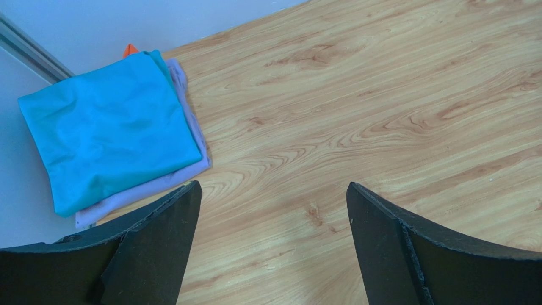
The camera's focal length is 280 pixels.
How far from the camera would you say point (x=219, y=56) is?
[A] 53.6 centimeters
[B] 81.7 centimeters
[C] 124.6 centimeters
[A]
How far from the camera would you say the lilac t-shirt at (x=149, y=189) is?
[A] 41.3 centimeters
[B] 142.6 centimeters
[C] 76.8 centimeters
[A]
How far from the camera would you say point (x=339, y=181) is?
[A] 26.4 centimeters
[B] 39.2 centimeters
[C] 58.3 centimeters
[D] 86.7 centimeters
[B]
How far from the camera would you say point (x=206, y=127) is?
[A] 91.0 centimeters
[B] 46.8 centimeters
[B]
